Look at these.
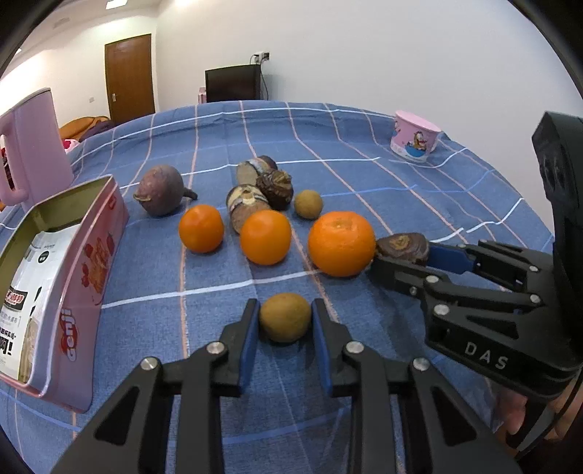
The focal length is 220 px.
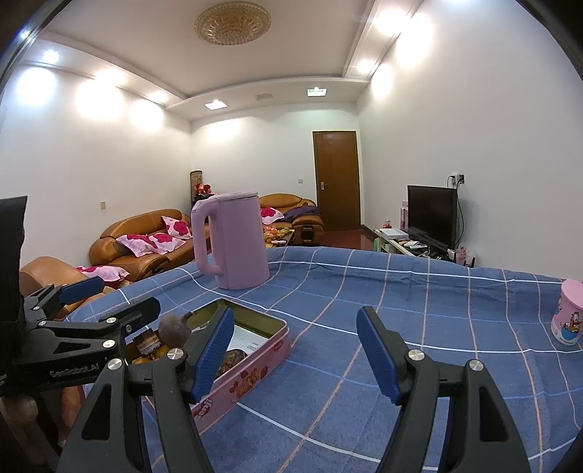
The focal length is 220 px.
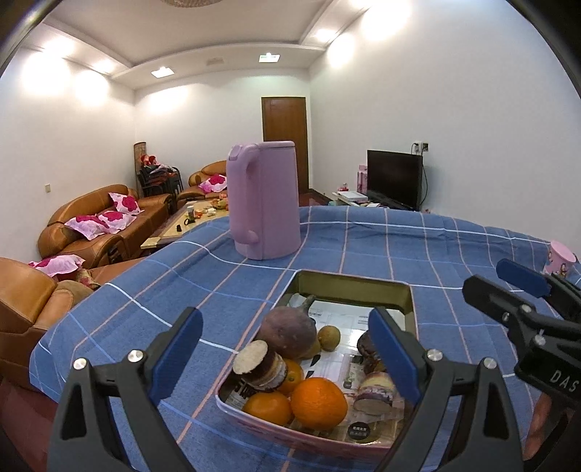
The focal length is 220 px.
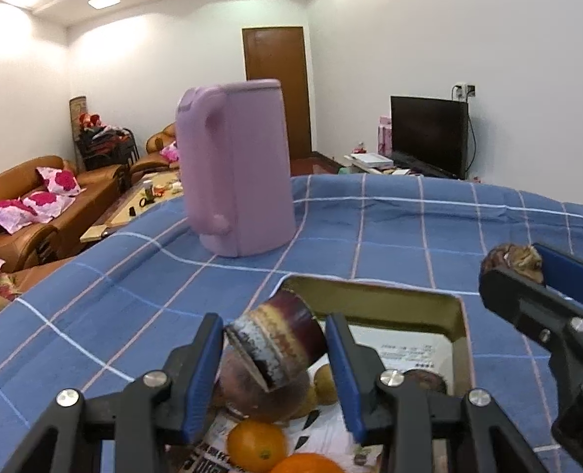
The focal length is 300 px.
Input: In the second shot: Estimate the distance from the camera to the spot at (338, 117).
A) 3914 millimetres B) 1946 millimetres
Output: A
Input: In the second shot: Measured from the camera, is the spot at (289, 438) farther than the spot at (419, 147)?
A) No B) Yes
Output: A
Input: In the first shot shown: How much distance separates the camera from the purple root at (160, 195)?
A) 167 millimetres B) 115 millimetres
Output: A
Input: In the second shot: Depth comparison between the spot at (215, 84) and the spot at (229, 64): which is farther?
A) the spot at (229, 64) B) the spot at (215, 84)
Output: B
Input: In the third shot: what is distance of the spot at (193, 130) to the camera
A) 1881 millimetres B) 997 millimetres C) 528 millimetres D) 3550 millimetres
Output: D
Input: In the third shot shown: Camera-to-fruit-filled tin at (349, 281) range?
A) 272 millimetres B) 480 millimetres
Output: A
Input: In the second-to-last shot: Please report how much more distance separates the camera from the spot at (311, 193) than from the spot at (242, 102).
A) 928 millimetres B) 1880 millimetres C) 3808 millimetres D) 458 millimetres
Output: A
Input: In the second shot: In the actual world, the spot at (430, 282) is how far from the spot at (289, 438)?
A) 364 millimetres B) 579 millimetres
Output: A
